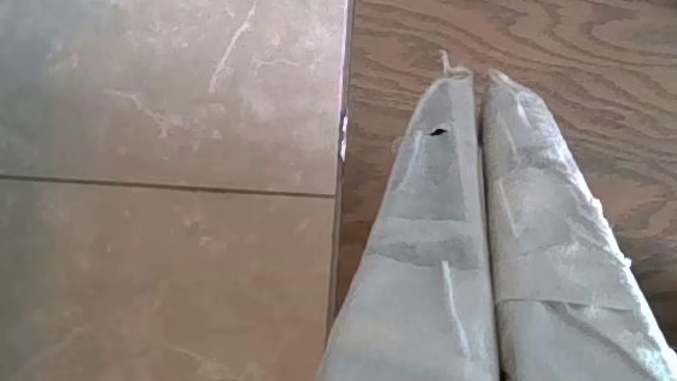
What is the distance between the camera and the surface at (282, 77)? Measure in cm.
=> 60.3 cm
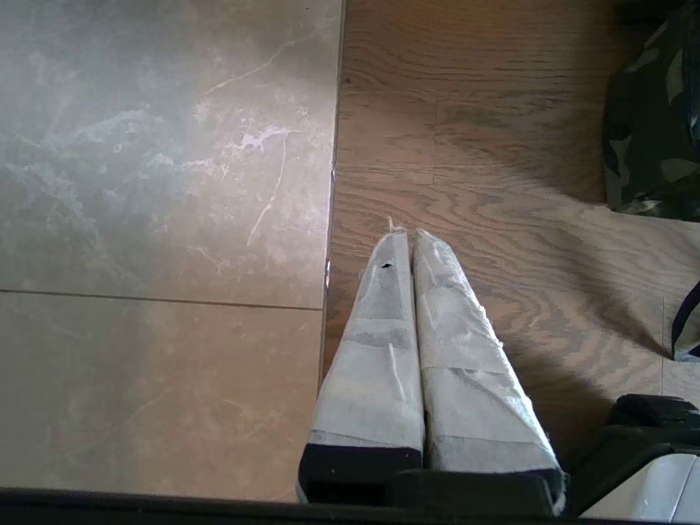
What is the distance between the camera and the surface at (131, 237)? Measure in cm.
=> 59.8 cm
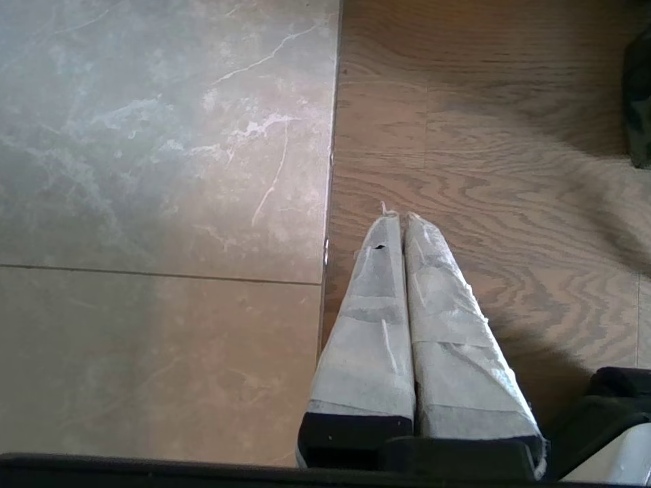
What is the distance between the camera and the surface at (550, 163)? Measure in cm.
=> 60.1 cm
